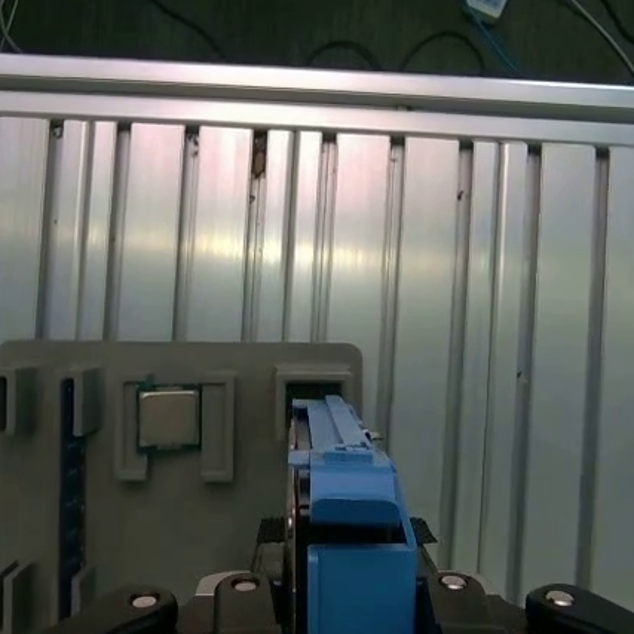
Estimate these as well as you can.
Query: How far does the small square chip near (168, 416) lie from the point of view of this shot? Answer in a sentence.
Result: The camera sees the small square chip near (168, 416) at a depth of 32.1 cm.
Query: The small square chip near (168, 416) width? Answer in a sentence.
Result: A gripper closing on the small square chip near (168, 416) needs an opening of about 3.3 cm.
